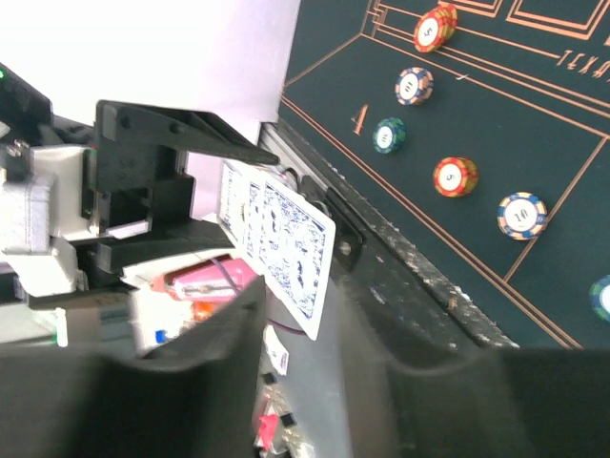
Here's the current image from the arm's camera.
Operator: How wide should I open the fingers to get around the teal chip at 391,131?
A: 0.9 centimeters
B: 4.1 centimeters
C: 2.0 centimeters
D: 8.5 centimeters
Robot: B: 4.1 centimeters
